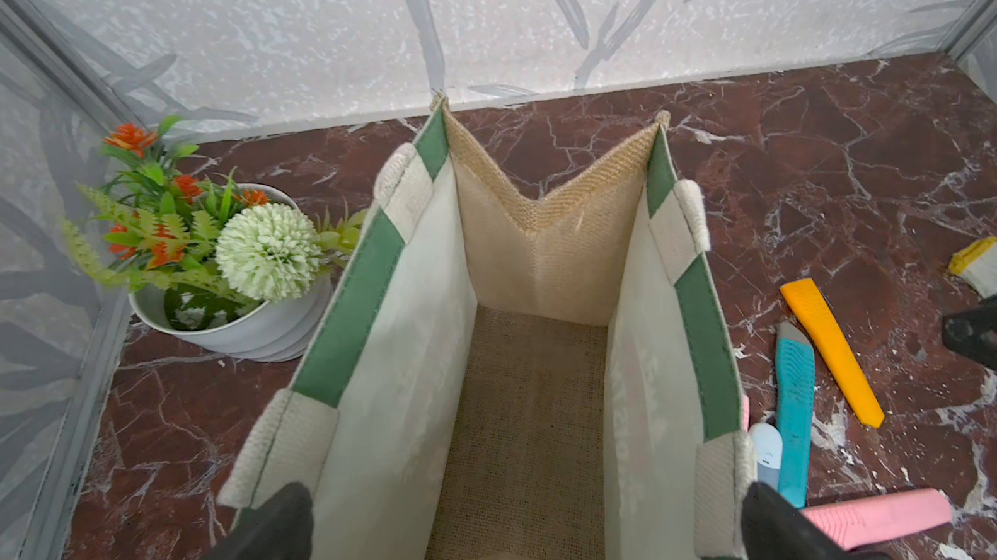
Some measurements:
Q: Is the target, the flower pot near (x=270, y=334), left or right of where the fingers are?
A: Left.
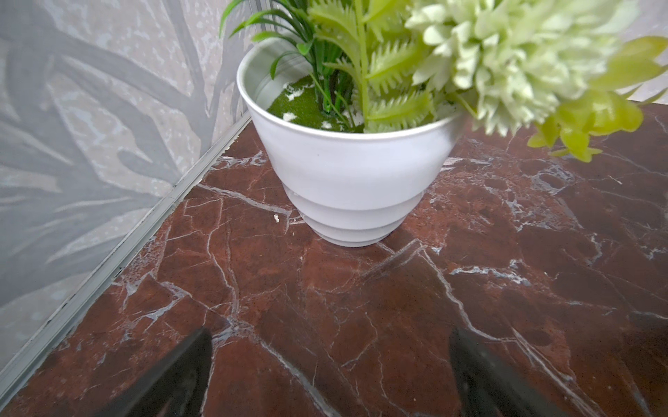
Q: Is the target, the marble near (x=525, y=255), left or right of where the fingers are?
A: Right.
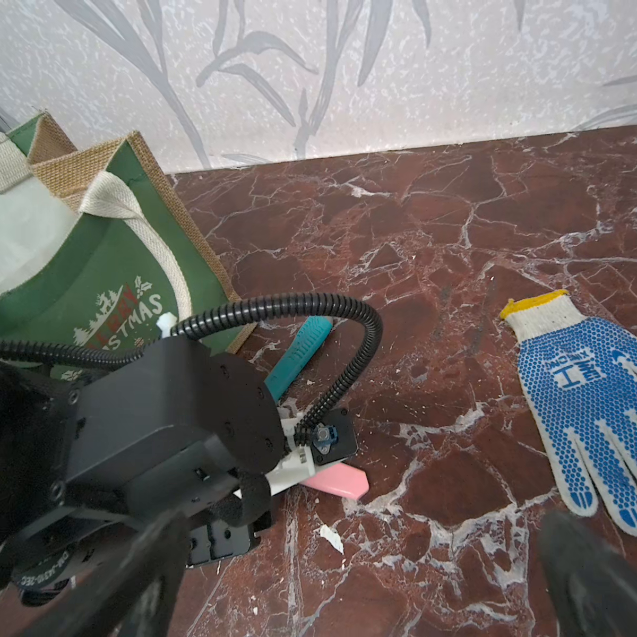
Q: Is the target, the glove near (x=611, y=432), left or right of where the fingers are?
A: Right.
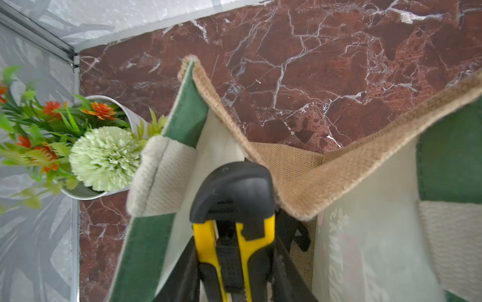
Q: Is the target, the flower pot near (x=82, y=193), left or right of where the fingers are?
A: Left.
